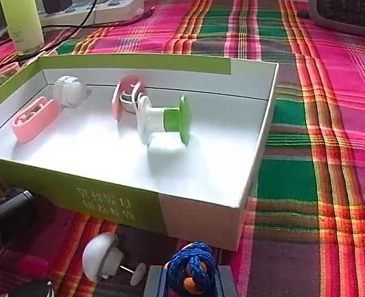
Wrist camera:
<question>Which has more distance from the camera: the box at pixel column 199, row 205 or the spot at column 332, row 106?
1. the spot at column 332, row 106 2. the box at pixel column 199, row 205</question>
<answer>1</answer>
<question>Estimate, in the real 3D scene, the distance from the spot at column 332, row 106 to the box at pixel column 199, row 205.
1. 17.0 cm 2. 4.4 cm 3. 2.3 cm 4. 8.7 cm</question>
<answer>1</answer>
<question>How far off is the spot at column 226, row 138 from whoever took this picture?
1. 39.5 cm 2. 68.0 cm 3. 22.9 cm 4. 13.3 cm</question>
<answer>3</answer>
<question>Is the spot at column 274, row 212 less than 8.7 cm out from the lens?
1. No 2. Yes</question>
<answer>1</answer>
